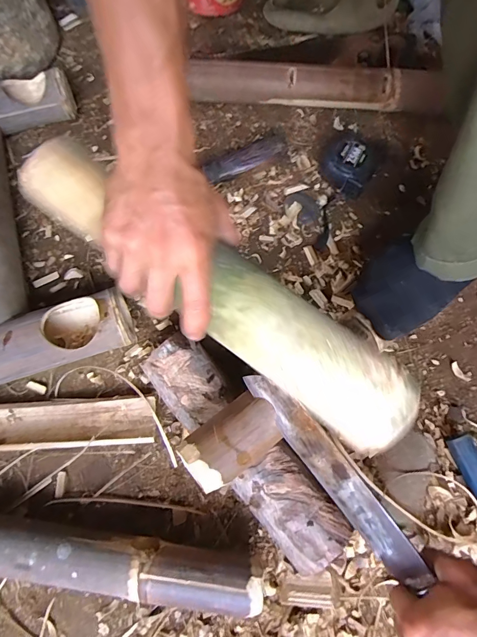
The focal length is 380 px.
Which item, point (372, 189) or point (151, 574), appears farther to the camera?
point (372, 189)

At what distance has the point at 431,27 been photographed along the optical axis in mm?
696

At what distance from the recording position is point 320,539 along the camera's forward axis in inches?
14.05

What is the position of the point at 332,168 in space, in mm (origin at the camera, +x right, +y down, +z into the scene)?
(138, -219, 552)

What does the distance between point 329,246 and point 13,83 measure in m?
0.524

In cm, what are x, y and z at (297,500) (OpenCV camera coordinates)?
(5.8, 17.7, 36.7)

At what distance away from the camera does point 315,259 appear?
52.9 cm

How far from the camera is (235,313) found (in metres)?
0.291

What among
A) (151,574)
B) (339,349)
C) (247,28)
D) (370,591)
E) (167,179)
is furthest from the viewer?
(247,28)

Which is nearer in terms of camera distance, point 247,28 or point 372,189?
point 372,189

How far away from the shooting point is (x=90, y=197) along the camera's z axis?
0.296 metres

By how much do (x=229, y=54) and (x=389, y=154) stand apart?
345 mm

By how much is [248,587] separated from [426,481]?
219 millimetres

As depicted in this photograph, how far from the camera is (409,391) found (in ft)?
0.951

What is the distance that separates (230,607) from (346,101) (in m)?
0.690

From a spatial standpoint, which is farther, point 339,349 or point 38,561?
point 38,561

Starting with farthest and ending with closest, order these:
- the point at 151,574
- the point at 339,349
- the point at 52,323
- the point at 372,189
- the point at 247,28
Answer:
1. the point at 247,28
2. the point at 372,189
3. the point at 52,323
4. the point at 151,574
5. the point at 339,349

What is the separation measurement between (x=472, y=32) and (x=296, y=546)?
40.4 cm

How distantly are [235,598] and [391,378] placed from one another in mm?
239

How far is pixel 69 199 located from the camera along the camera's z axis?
0.985ft

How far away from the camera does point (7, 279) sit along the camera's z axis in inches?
17.24

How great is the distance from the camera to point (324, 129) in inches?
24.56

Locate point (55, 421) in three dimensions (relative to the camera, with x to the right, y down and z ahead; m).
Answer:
(-0.206, 0.116, 0.425)
